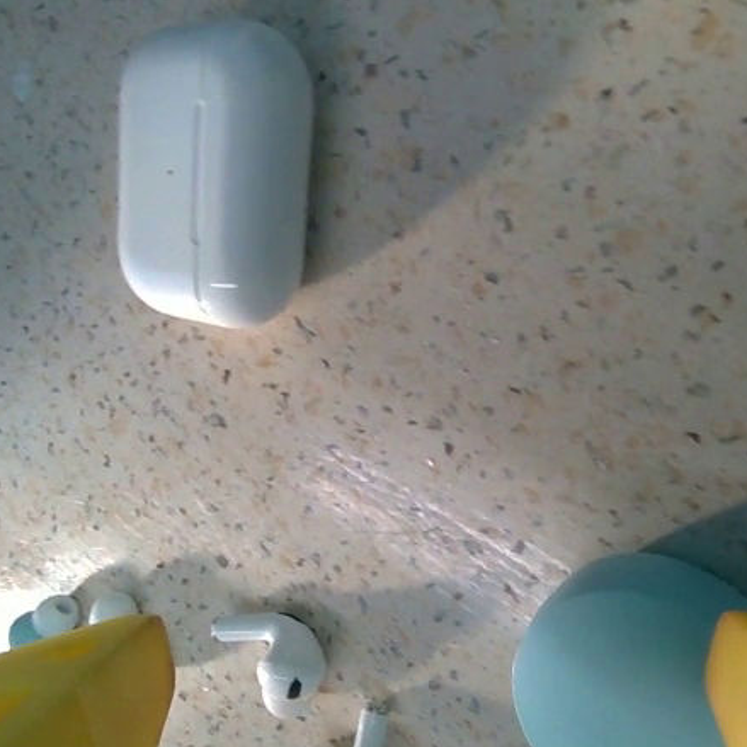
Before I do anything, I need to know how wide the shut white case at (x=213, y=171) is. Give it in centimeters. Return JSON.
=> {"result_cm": 4.1}
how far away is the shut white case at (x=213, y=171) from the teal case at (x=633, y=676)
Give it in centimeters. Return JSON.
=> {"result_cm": 11.4}
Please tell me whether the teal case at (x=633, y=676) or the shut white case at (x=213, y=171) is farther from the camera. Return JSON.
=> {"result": "shut white case"}
